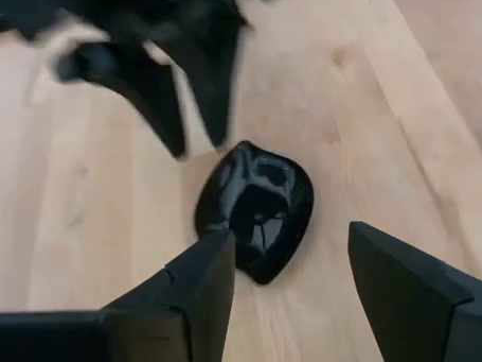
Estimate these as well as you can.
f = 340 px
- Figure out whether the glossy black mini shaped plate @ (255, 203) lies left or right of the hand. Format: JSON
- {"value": "left"}
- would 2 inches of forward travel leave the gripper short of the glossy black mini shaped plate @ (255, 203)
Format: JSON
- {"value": true}
